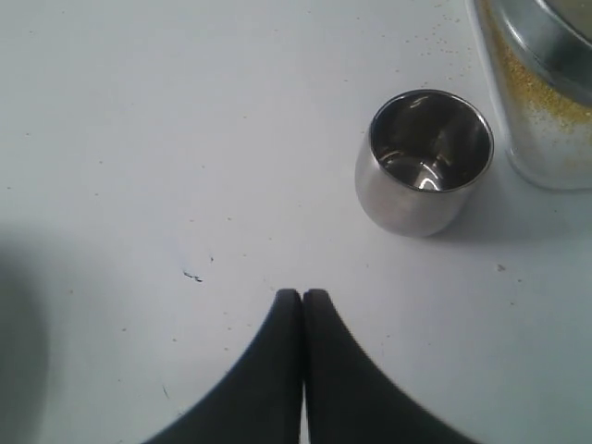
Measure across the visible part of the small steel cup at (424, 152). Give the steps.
Real size ≈ 8.9 cm
Edges: (377, 224), (460, 98)
Size in pixels = √((460 − 377)² + (224 − 98)²) = 151 px
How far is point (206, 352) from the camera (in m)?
0.277
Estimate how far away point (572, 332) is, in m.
0.279
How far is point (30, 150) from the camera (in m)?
0.344
